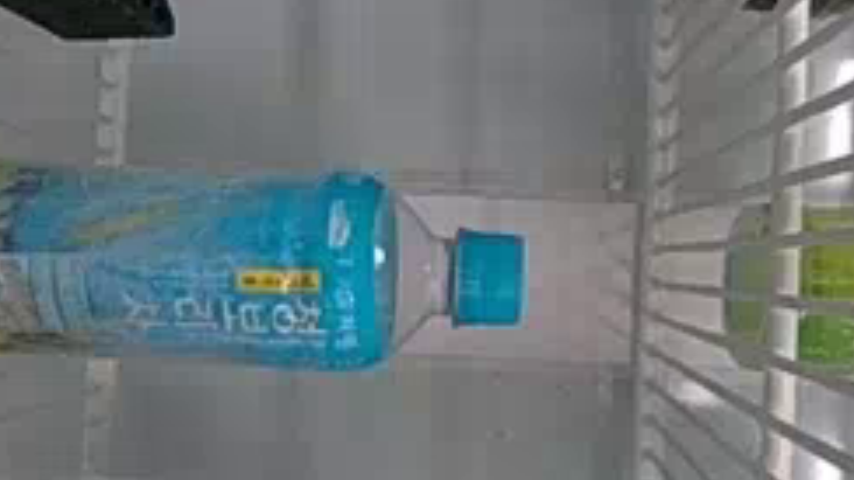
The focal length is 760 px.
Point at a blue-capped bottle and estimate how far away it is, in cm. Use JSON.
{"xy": [278, 271], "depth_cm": 21.8}
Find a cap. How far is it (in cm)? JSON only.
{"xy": [488, 250], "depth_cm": 24.0}
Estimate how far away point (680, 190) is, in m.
0.391
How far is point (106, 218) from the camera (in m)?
0.227
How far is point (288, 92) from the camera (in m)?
0.405
